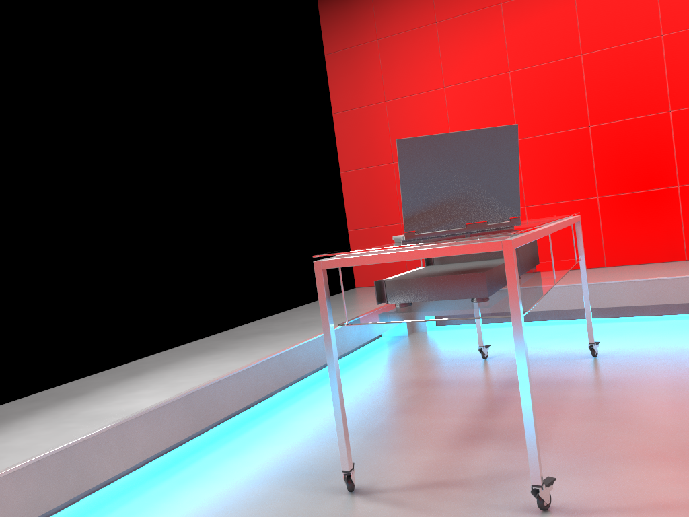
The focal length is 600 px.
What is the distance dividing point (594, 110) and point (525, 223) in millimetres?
2561

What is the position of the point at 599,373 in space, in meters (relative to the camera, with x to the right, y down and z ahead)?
(1.09, 0.49, 2.55)

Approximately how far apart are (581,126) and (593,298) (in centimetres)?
136

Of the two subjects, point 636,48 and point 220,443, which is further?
point 636,48

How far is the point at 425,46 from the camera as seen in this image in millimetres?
4663

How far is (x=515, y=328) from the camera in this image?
1.43m

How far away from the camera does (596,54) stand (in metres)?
4.12

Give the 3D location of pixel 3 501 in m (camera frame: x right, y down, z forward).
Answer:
(-0.87, 0.62, 1.52)

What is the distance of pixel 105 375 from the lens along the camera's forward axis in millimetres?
2674

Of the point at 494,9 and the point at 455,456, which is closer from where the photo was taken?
the point at 455,456

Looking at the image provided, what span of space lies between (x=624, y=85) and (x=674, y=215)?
37.1 inches

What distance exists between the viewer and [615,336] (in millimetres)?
3179

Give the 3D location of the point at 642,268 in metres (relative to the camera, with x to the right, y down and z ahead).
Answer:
(1.95, 0.06, 3.91)

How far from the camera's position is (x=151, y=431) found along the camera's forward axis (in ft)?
6.45

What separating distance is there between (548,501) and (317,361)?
1608 mm

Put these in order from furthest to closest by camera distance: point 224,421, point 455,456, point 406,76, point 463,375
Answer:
point 406,76 > point 463,375 > point 224,421 > point 455,456

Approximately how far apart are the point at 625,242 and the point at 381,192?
1.89 meters

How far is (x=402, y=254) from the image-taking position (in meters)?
1.54

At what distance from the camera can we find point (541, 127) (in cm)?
433

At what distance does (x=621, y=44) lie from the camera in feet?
13.3

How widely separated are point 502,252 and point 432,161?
73 cm

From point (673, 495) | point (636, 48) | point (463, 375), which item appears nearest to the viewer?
point (673, 495)
